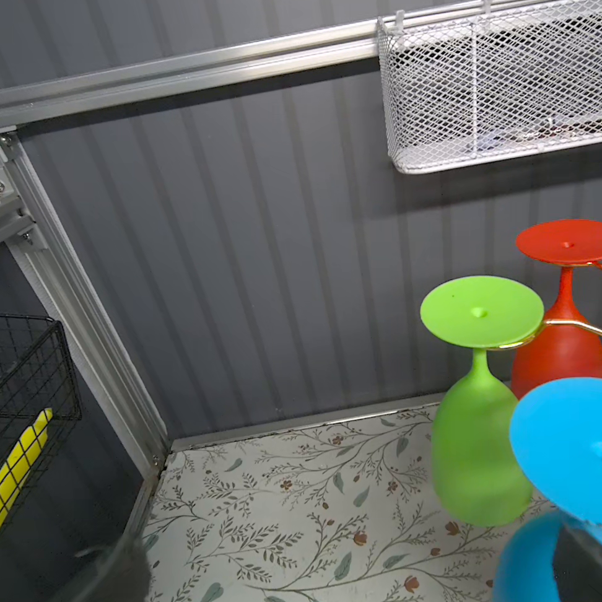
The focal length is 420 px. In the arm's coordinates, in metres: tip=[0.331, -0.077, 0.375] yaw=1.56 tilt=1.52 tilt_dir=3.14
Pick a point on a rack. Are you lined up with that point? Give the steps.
Rack: pixel (510, 82)
Where the gripper would land if lowered vertically: below the picture
Offset right in the picture ≈ 0.151 m
Offset up in the picture ≈ 0.338 m
Picture right, in the arm's axes = (cos(yaw), sin(yaw)) = (cos(1.56), sin(1.56)) = (0.011, 1.000)
Picture up, in the arm's axes = (-sin(yaw), cos(yaw)) = (-1.000, 0.011)
Move = offset right × picture right + offset up × picture up = 0.151 × (0.011, 1.000) + 0.338 × (-1.000, 0.011) = (-0.336, 0.155) m
Target = tip + move = (0.331, -0.077) + (-0.336, 0.155) = (-0.005, 0.078) m
Length of the move = √((-0.336)² + 0.155²) = 0.370 m
Lined up (within 0.02 m)? 0.370 ≥ 0.02, so no
